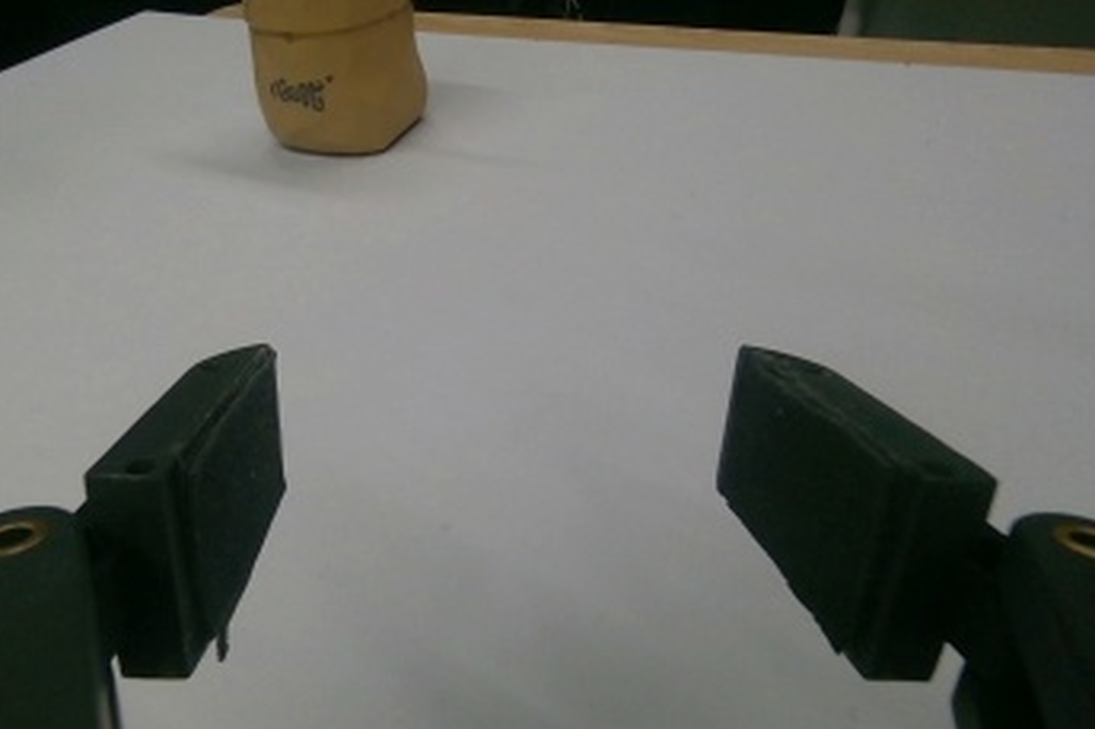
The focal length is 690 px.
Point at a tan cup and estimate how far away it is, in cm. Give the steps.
Location: (339, 71)
Edge pixels: (256, 73), (421, 73)
Apparent span = 421 − 256 = 165 px
True span ≈ 7.8 cm
Depth = focal length × true span ÷ apparent span = 690 × 7.8 ÷ 165 = 32.6 cm
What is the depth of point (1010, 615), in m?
0.065
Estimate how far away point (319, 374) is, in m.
0.221
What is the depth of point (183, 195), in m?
0.333
